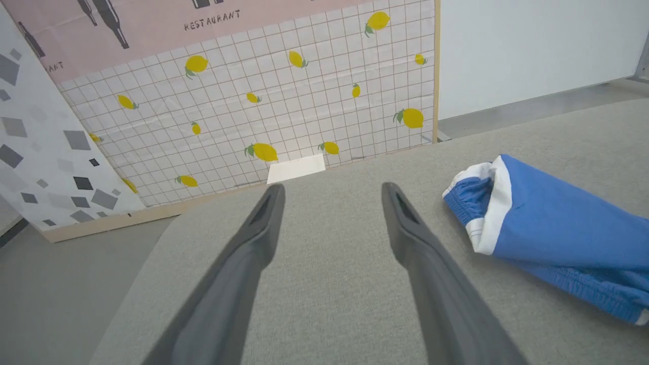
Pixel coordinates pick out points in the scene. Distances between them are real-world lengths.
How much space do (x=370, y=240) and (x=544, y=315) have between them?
0.17 meters

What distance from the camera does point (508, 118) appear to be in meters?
1.14

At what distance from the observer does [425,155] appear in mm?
429

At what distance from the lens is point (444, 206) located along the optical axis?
0.32 meters

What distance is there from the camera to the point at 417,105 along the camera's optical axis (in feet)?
2.94

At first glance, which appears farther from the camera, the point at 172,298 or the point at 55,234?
the point at 55,234

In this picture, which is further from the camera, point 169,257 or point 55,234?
point 55,234

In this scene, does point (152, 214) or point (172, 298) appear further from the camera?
point (152, 214)

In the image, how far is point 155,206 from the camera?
1.00 meters

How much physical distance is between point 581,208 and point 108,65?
108.7 centimetres

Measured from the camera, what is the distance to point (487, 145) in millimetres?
417

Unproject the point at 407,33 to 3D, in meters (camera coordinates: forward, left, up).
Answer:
(0.770, -0.267, 0.436)

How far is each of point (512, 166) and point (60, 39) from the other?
1117 millimetres

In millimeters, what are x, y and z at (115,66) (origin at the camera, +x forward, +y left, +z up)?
(723, 633, 319)

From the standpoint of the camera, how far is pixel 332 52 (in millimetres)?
778

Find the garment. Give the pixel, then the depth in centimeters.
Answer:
(552,232), 20.1 centimeters

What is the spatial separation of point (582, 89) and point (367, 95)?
1144mm

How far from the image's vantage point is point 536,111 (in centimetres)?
114.2
